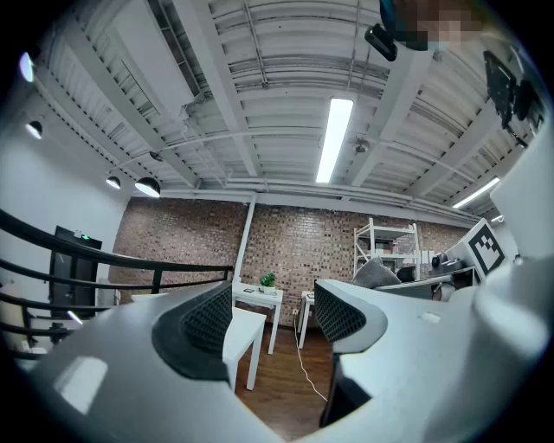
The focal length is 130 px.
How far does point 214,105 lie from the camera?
1.392m

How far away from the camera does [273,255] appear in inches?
93.95

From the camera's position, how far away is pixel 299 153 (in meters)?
2.102

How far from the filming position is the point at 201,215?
2.917 meters

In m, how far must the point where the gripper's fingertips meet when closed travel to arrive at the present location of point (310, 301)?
1.817

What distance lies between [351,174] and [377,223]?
122.6cm

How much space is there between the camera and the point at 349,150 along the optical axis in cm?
181.6

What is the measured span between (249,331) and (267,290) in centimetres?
100.7

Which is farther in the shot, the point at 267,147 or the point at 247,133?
the point at 267,147

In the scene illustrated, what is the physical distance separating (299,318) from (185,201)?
383.6 centimetres

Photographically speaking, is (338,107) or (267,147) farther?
(267,147)

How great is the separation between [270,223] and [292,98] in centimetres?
211.0

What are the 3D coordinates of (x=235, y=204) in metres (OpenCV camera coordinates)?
(-0.932, -0.293, 2.892)

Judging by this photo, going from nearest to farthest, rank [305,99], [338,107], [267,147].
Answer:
[338,107], [305,99], [267,147]

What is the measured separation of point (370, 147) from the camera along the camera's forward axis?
1380 millimetres

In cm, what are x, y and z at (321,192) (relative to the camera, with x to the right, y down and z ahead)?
(87.9, -48.2, 241.6)

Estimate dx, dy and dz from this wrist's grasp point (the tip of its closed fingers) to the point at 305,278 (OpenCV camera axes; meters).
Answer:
(0.526, 1.029, 2.057)

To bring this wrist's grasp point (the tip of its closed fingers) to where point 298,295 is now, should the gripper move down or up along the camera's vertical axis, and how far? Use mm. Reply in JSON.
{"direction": "down", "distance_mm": 1315}

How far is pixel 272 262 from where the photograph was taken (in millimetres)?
2338

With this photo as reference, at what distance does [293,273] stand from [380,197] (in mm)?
2218

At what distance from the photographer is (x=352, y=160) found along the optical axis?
78.58 inches

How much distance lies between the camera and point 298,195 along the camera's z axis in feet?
9.060

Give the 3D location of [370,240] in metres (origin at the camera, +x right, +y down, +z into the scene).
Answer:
(1.860, 0.467, 2.239)

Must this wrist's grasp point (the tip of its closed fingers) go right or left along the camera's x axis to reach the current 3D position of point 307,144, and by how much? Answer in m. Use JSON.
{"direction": "right", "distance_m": 0.499}

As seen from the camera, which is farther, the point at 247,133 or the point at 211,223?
the point at 211,223

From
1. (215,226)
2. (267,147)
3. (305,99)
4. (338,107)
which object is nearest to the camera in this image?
(338,107)

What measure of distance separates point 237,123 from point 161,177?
3.850 meters
